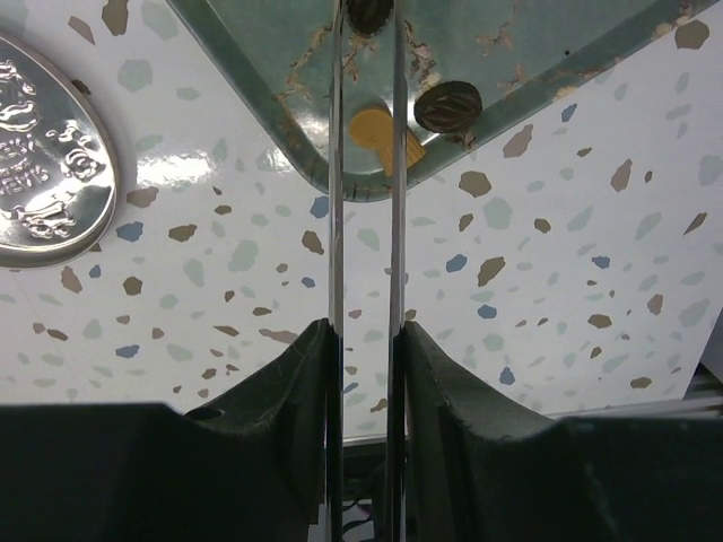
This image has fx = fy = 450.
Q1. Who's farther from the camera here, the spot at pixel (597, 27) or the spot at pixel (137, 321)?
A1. The spot at pixel (137, 321).

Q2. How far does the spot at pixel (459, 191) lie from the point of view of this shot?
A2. Approximately 11.0 inches.

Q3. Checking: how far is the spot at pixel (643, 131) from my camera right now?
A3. Approximately 10.4 inches.

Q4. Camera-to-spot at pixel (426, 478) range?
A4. Approximately 3.2 inches.

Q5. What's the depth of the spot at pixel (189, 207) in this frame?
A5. Approximately 10.7 inches.

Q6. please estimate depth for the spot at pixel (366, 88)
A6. Approximately 9.3 inches.

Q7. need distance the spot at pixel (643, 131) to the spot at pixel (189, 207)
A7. Approximately 11.0 inches.

